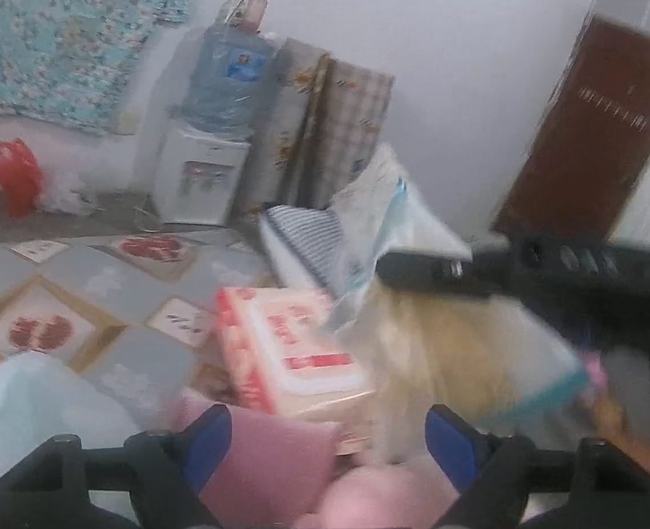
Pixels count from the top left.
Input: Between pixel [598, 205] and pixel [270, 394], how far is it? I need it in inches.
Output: 99.5 in
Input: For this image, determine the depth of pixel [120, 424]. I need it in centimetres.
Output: 17.8 cm or so.
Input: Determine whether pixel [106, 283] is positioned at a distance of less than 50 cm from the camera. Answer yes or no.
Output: yes
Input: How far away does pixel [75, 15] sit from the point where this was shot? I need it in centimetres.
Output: 111.9 cm, roughly.
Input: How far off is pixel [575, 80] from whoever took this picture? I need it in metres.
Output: Estimated at 2.243 m.
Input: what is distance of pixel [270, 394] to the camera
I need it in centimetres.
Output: About 28.9 cm.
